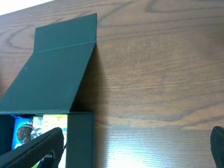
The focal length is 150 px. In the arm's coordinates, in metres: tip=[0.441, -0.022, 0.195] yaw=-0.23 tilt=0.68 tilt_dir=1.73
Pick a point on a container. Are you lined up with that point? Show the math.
Container: at (57, 70)
Spot straight below the gripper: (167, 122)
Gap right in the image ≈ -0.237 m
Gap up in the image ≈ 0.110 m
Image right, in the arm's axes = (cos(yaw), sin(yaw)) = (cos(-0.23), sin(-0.23)) = (0.974, -0.228)
Image up, in the arm's axes = (-sin(yaw), cos(yaw)) = (0.228, 0.974)
Move = gap right × image right + gap up × image up = -0.237 × (0.974, -0.228) + 0.110 × (0.228, 0.974) = (-0.206, 0.161) m
Goal = tip + move = (0.441, -0.022) + (-0.206, 0.161) = (0.235, 0.139) m
Length of the move = √((-0.206)² + 0.161²) = 0.261 m
Lined up (within 0.02 m)? 0.261 ≥ 0.02, so no
